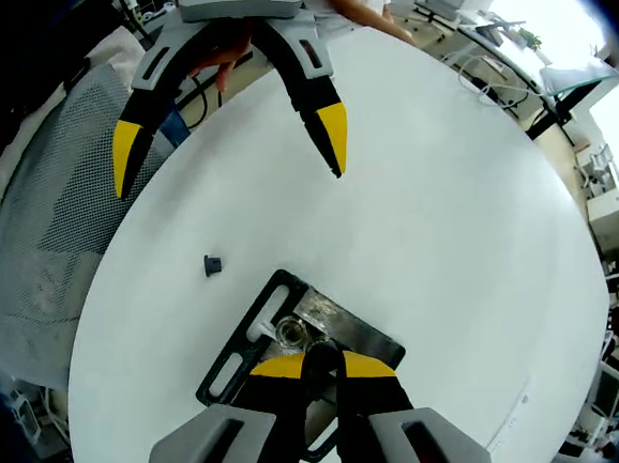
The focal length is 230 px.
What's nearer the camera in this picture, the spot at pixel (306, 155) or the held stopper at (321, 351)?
The held stopper at (321, 351).
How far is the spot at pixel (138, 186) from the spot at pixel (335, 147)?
24.6 cm.
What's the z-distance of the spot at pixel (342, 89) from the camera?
26.1 cm.
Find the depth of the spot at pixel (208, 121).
23.5 cm.
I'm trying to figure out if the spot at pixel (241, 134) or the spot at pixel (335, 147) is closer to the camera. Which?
The spot at pixel (335, 147).
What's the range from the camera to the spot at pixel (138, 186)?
22.4 cm.
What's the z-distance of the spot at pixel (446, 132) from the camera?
25.6 cm.
